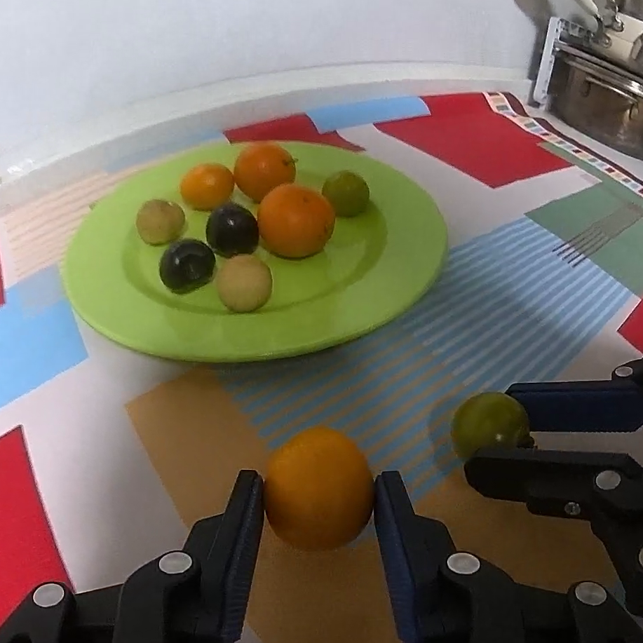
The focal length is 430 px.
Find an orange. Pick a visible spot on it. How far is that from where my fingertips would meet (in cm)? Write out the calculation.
Where the fingertips would meet: pixel (317, 485), depth: about 13.1 cm
Orange: pixel (317, 478), depth: about 11.1 cm
Ahead = object depth - fingertip depth = 11.1 - 13.1 = -2.0 cm
Right of the fingertips: about 0.0 cm
Down from the fingertips: about -0.7 cm
Straight-line distance = sqrt(ahead^2 + right^2 + down^2) = sqrt((-2.0)^2 + 0.0^2 + (-0.7)^2) = 2.1 cm
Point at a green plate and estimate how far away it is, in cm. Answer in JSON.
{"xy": [383, 256], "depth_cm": 21.7}
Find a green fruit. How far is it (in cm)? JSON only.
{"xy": [348, 193], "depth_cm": 24.0}
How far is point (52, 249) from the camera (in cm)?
24.1
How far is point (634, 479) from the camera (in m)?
0.089
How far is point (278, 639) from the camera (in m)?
0.116
